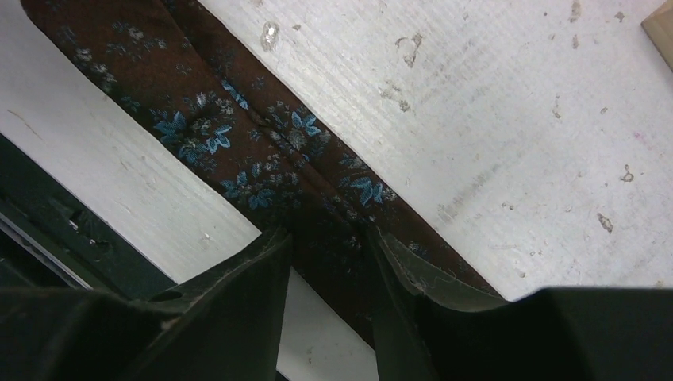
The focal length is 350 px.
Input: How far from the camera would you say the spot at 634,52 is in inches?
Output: 6.0 inches
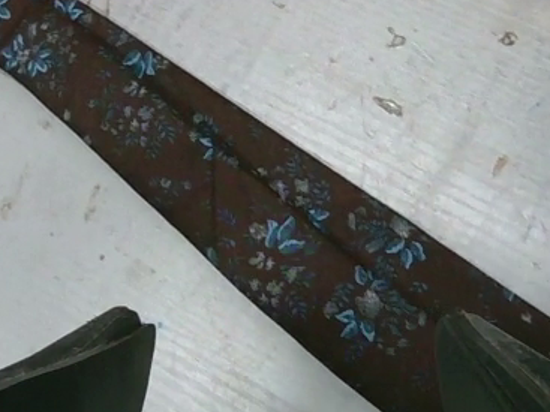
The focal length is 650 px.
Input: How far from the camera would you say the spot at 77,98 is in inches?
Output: 9.6 inches
